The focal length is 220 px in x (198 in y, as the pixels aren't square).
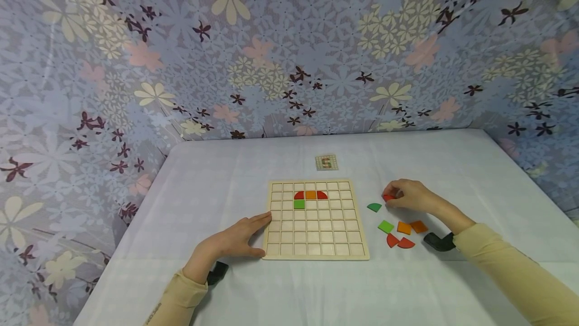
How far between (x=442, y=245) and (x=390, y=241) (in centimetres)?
8.9

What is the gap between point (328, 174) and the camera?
60.7 cm

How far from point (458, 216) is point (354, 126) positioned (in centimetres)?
39.6

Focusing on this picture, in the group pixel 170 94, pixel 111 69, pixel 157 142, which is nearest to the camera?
pixel 111 69

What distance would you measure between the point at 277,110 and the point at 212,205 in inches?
13.53

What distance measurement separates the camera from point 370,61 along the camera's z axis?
45.7 cm

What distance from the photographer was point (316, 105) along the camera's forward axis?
0.613 metres

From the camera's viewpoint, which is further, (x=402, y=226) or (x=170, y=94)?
(x=170, y=94)

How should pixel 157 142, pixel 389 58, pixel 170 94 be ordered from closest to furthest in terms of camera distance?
pixel 389 58, pixel 170 94, pixel 157 142

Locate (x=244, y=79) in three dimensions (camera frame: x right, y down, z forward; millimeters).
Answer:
(-96, -229, 546)

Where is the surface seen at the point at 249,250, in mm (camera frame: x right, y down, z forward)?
(-66, 192, 431)

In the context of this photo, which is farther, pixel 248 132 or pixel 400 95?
pixel 248 132

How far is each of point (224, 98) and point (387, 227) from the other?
1.778 ft

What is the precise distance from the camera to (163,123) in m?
0.688

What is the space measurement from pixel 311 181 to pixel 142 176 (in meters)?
0.476

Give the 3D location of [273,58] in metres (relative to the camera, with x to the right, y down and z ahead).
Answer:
(-0.021, -0.257, 0.489)

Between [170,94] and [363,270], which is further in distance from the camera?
[170,94]

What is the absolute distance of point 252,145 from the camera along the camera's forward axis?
2.438 feet

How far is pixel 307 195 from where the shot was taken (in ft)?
1.844

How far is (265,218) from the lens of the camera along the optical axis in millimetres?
502

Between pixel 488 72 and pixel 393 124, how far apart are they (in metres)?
0.241

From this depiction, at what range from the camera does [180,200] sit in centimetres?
59.1

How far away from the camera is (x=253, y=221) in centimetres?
47.9
